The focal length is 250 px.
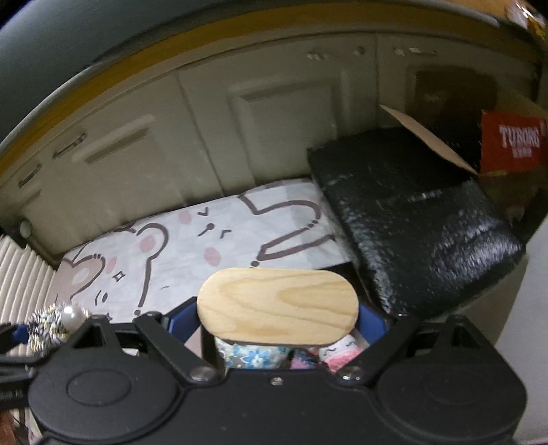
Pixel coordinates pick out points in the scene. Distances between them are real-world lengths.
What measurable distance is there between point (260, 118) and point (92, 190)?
40.0 cm

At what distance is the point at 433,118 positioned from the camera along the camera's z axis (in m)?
0.438

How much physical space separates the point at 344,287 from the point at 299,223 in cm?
33.4

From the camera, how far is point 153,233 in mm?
504

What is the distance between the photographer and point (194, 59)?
311mm

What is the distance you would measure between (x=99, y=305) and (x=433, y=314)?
558 mm

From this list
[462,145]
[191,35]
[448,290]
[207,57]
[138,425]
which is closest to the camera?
[138,425]

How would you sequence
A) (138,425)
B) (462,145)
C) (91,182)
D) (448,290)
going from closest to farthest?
(138,425) < (448,290) < (462,145) < (91,182)

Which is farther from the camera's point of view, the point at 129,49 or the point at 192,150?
the point at 192,150

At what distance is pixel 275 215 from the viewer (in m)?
0.473

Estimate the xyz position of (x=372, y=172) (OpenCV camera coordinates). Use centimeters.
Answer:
(14.6, -10.3, 37.4)

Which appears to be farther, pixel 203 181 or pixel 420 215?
pixel 203 181

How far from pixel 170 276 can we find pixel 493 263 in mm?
504

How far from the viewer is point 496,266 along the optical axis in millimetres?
237

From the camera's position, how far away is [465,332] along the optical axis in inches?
2.65

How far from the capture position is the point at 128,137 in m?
0.393

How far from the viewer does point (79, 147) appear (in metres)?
0.370

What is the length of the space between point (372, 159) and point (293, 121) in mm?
161

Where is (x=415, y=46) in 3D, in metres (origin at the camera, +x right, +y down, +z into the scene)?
(0.257, -0.362, 0.327)

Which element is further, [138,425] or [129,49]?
[129,49]

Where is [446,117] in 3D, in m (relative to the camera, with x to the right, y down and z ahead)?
(0.372, -0.268, 0.433)

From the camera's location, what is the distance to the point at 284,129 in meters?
0.449

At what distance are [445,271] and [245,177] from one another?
1.344 ft
